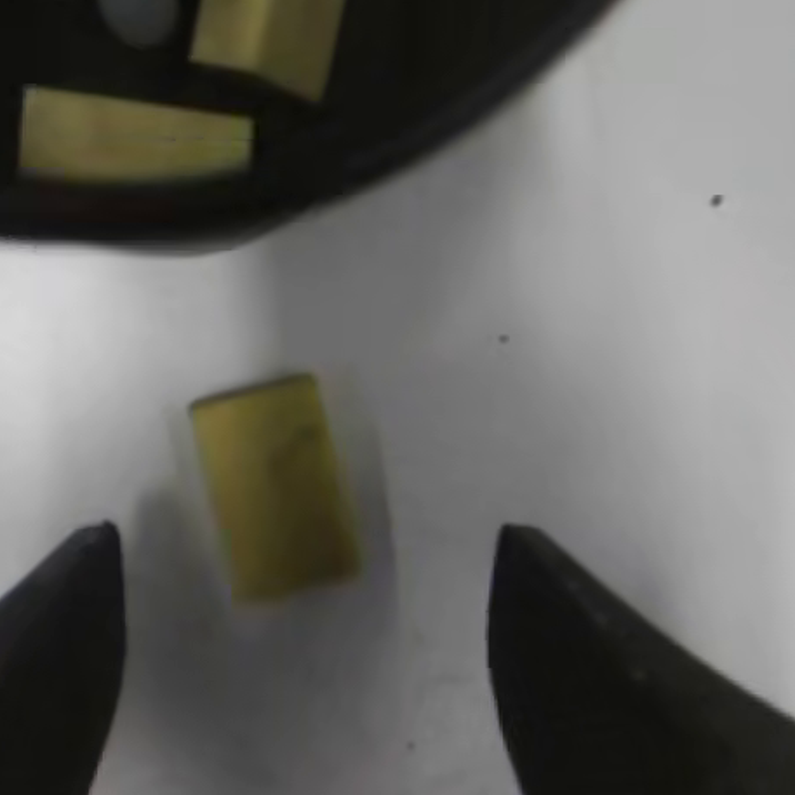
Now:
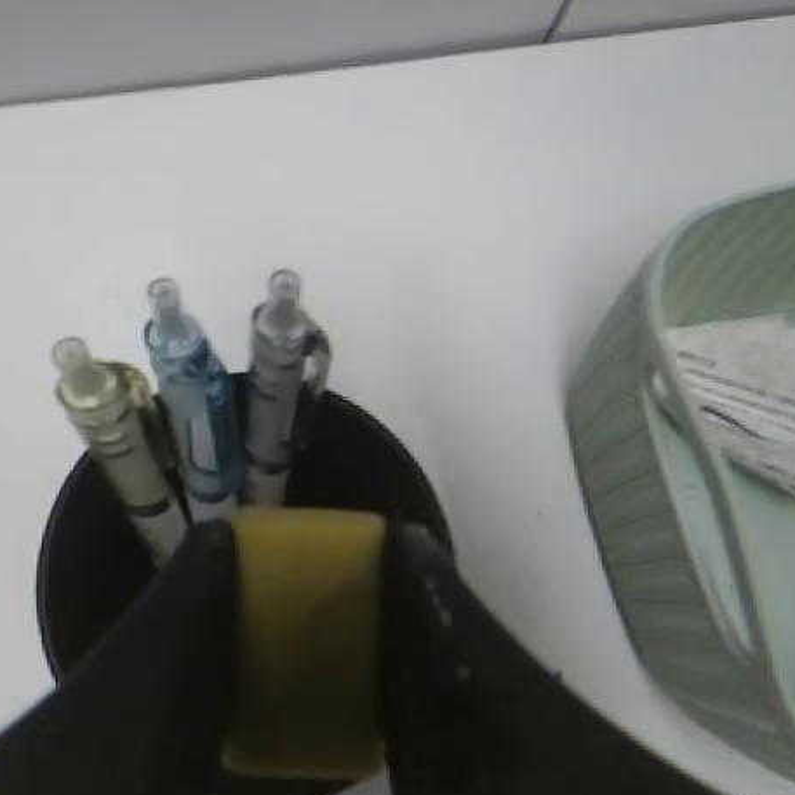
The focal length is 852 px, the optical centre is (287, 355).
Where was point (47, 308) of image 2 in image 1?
out of view
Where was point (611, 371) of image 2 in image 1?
out of view
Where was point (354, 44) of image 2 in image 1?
out of view
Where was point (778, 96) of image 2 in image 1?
out of view
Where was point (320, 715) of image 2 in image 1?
moved
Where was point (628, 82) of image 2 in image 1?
out of view
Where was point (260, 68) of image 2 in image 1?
out of view
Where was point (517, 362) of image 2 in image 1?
out of view
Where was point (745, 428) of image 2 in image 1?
out of view
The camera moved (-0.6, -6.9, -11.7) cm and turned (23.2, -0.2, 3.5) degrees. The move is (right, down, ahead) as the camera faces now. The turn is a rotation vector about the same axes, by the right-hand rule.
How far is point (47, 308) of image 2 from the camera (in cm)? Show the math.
Same point in image 1: out of view, so can't triangulate
Depth ≈ 29.4 cm
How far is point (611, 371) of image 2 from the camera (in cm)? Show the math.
Same point in image 1: out of view, so can't triangulate
Depth ≈ 23.6 cm
